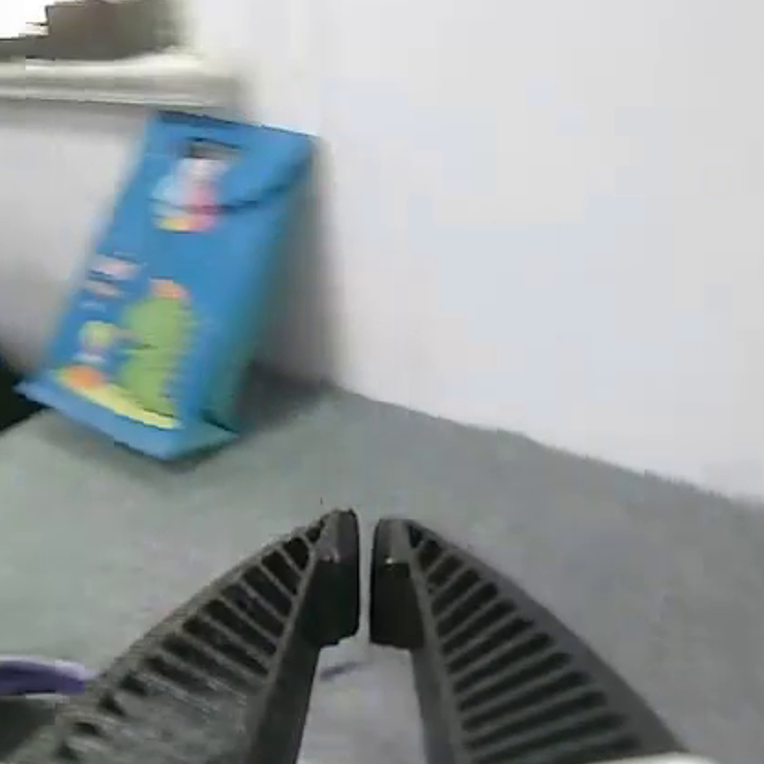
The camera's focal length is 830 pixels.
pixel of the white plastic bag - Can't see any white plastic bag.
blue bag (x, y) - column 172, row 282
